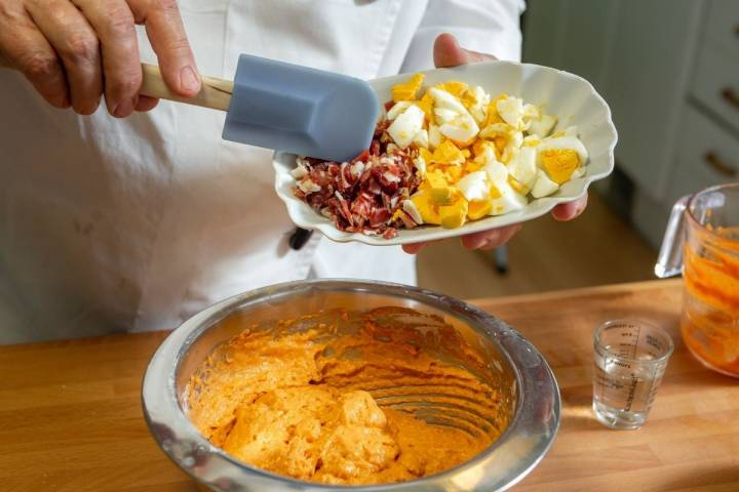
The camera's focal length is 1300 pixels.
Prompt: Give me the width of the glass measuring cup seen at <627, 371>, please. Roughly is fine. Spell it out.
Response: Five centimetres.

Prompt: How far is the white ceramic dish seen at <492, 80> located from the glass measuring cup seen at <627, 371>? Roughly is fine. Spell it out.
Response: Twenty-two centimetres.

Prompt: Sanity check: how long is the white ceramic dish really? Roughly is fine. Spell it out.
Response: Twenty-three centimetres.

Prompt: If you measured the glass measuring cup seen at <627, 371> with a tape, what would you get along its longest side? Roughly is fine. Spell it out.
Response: Seven centimetres.

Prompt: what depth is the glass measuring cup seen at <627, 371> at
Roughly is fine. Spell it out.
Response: Eighty-seven centimetres.

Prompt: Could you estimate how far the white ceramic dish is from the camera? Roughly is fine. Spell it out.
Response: Ninety-two centimetres.

